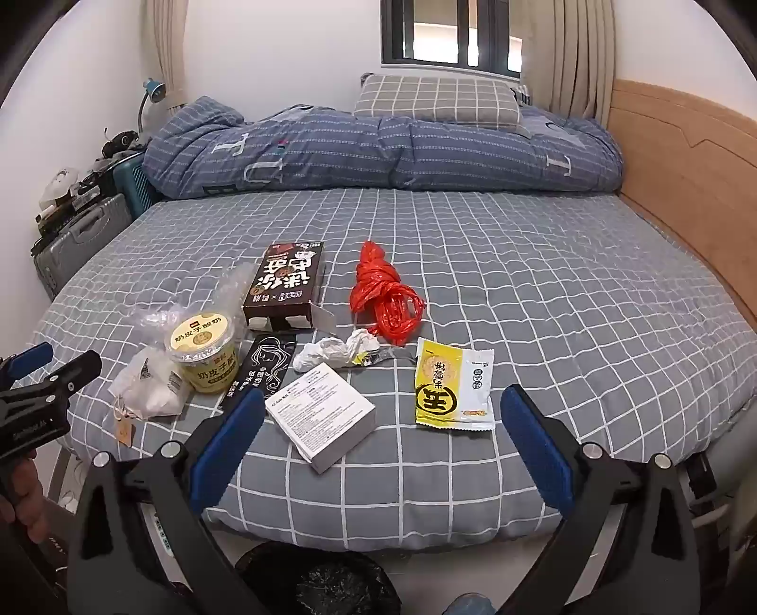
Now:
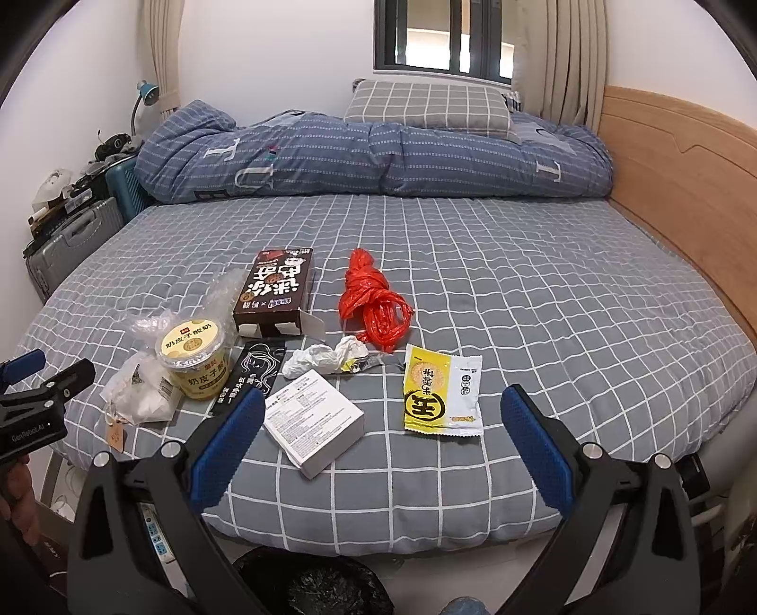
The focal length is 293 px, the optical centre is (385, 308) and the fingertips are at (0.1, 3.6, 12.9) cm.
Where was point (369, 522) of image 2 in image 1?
[379, 516]
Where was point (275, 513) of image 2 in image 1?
[284, 507]
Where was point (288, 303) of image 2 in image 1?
[299, 297]
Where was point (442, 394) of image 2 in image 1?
[454, 388]
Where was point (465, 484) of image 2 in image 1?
[475, 479]
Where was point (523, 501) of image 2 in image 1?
[534, 496]
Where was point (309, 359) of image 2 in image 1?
[320, 352]
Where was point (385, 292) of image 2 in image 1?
[397, 285]
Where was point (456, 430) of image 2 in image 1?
[468, 424]
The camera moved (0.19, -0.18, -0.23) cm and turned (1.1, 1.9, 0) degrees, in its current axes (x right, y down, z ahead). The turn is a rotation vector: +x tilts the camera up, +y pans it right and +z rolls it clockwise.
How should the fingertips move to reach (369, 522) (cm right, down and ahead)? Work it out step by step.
In image 1: (379, 516)
Lens distortion: too large to triangulate
Depth ≈ 20.1 cm
Right of the camera ≈ -1.4 cm
Down from the camera ≈ 18.3 cm
Offset = (right, down, depth) − fingertips = (-1.4, 18.3, 20.1) − (0.1, 3.6, 12.9) = (-1.5, 14.7, 7.2) cm
Between the fingers? no
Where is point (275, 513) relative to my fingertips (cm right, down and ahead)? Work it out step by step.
In image 1: (284, 507)
Lens distortion: too large to triangulate
Depth ≈ 19.8 cm
Right of the camera ≈ -9.7 cm
Down from the camera ≈ 18.1 cm
Offset = (right, down, depth) − fingertips = (-9.7, 18.1, 19.8) − (0.1, 3.6, 12.9) = (-9.8, 14.5, 6.9) cm
Between the fingers? no
